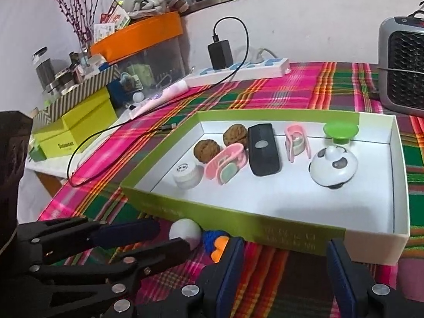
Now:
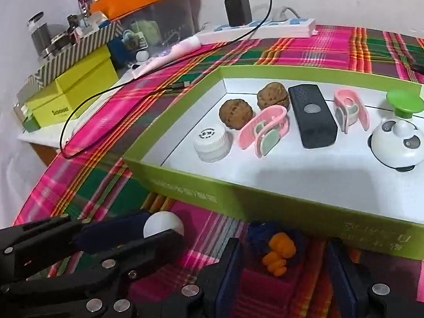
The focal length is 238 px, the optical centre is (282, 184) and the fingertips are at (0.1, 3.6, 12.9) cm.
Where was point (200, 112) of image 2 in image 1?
[180, 151]
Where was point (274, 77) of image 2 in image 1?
[239, 119]
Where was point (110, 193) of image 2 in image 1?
[110, 214]
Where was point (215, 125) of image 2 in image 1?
[189, 161]
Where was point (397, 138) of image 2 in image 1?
[327, 161]
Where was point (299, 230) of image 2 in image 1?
[243, 236]
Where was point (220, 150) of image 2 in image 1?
[193, 180]
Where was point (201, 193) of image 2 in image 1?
[179, 211]
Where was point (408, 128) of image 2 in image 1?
[337, 152]
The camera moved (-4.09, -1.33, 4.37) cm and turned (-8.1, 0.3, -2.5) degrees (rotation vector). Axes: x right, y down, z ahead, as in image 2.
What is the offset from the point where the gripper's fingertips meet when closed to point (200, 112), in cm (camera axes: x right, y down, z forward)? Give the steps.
Match in image 1: (180, 151)
Lens distortion: too large to triangulate
Depth by eye: about 21.1 cm
Right of the camera: about -7.9 cm
Down from the camera: about -6.9 cm
Offset = (right, down, depth) - fingertips = (-7.9, -6.9, 21.1) - (0.1, 3.6, 12.9) = (-8.0, -10.5, 8.2) cm
Between the fingers? no
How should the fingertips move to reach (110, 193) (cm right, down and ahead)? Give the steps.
Match in image 1: (110, 214)
Lens distortion: too large to triangulate
Depth by eye: about 17.2 cm
Right of the camera: about -15.4 cm
Down from the camera: about 0.8 cm
Offset = (right, down, depth) - fingertips = (-15.4, 0.8, 17.2) - (0.1, 3.6, 12.9) = (-15.5, -2.8, 4.3) cm
Between the fingers? no
